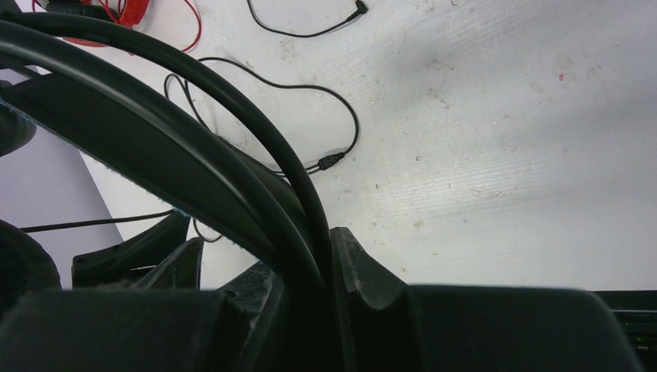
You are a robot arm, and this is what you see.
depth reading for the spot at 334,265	10 cm
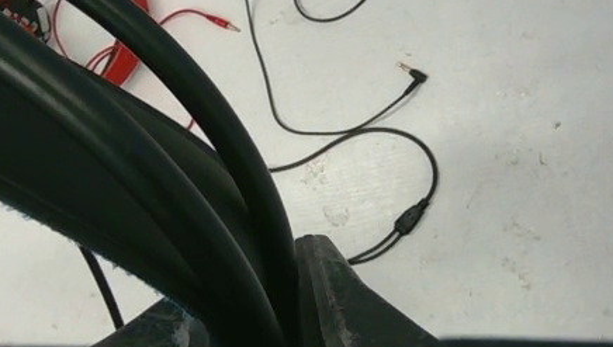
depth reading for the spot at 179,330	8 cm
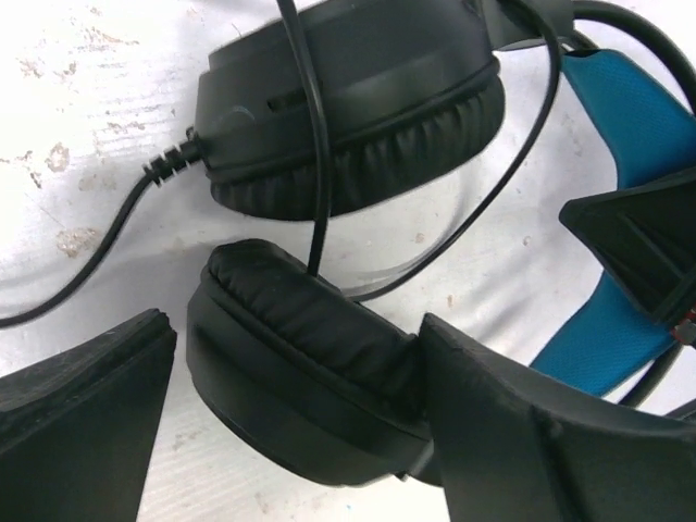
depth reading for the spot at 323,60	12 cm
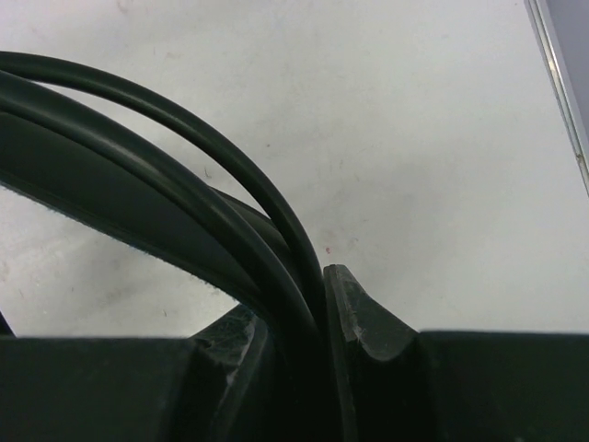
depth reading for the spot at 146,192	8 cm
